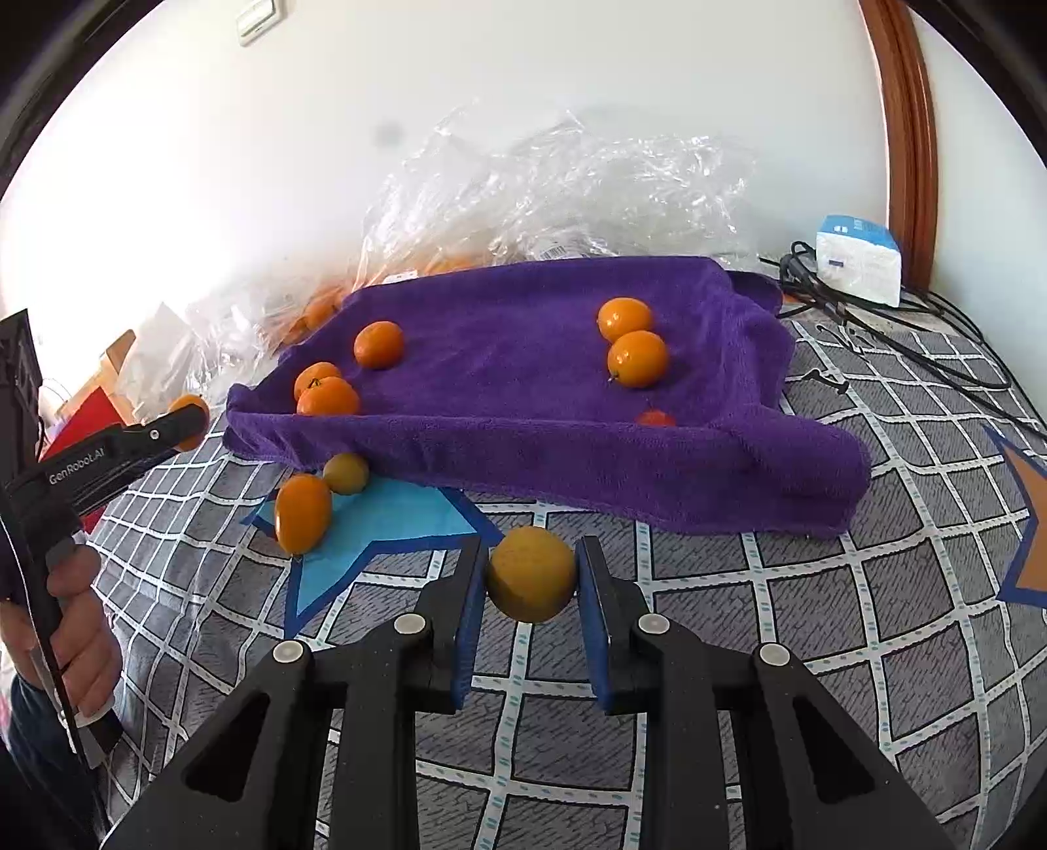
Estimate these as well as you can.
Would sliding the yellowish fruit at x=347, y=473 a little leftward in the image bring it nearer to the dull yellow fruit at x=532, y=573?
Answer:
no
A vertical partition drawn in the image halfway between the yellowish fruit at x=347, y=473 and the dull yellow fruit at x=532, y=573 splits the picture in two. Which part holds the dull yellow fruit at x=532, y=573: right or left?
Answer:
right
